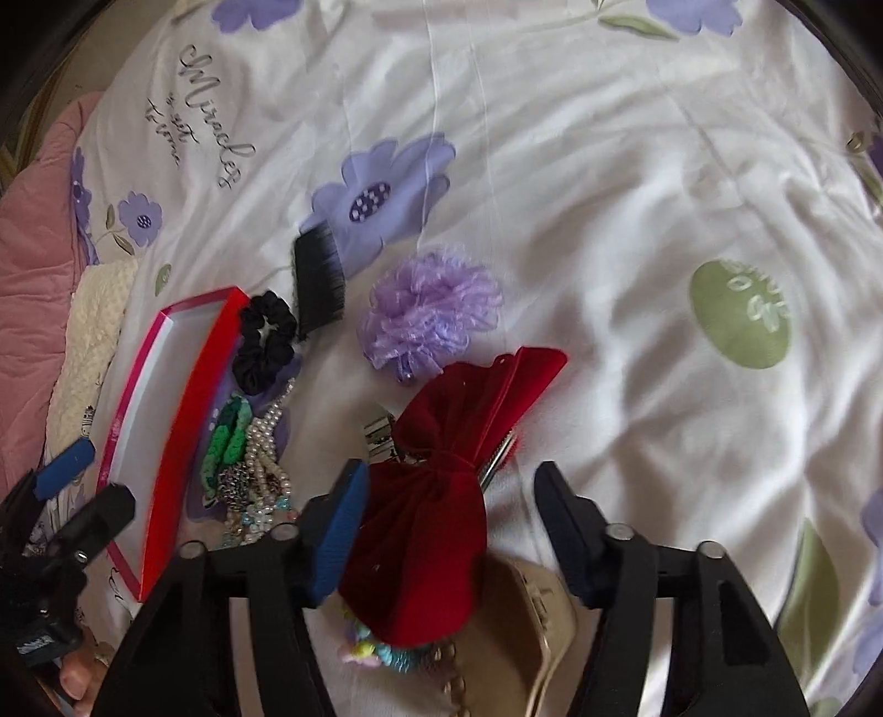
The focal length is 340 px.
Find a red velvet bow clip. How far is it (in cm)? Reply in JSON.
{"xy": [442, 497], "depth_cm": 10.3}
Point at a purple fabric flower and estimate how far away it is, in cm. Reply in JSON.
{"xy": [431, 315], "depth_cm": 15.4}
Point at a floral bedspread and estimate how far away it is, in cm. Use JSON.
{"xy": [635, 221], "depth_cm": 16.2}
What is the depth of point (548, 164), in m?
0.20
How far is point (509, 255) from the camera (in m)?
0.19
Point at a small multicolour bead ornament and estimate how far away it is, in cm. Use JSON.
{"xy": [381, 654], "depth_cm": 10.2}
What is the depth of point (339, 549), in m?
0.08
